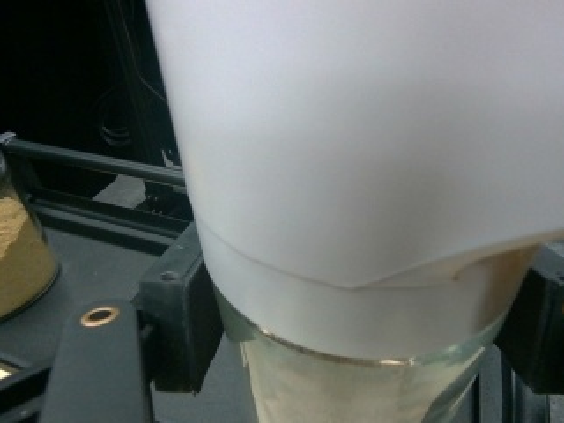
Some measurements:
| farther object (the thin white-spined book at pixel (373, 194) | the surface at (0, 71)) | thin white-spined book not visible |
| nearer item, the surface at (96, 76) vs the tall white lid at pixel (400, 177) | tall white lid at pixel (400, 177) |
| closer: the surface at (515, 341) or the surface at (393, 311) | surface at (393, 311) |
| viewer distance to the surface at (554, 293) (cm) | 6.7 |
